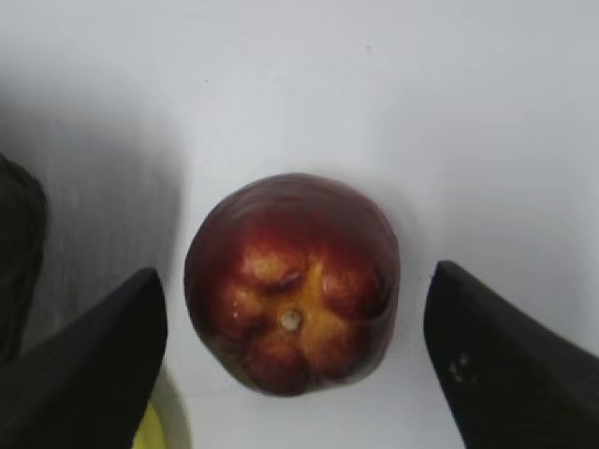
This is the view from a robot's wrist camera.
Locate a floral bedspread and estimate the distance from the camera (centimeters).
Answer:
Not in view
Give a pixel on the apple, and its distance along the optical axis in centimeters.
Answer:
(292, 282), 10.6cm
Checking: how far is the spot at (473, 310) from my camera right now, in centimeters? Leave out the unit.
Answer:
9.5
